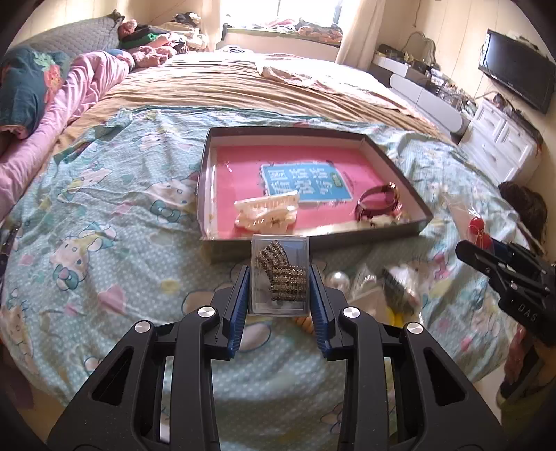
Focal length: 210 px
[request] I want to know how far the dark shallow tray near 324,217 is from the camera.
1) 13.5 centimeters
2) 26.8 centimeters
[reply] 2
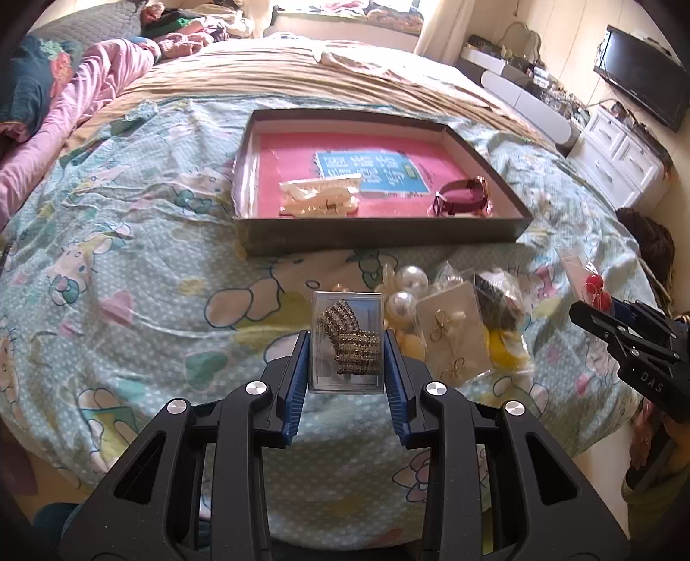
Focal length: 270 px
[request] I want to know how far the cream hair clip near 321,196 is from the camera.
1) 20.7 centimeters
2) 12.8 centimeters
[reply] 1
